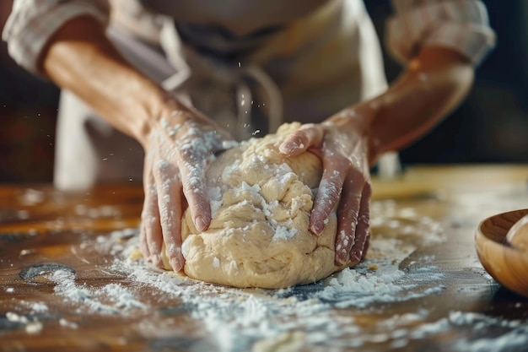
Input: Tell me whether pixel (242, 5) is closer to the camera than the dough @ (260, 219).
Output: No
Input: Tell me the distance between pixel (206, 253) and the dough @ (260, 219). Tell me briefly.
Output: Straight-line distance, pixel (206, 253) to the dough @ (260, 219): 7.1 cm.
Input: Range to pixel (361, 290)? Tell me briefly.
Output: The camera is separated from pixel (361, 290) by 92.0 cm.
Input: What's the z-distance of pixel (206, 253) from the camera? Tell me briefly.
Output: Pixel (206, 253) appears at a camera distance of 95.2 cm.
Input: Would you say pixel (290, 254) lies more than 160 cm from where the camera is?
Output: No
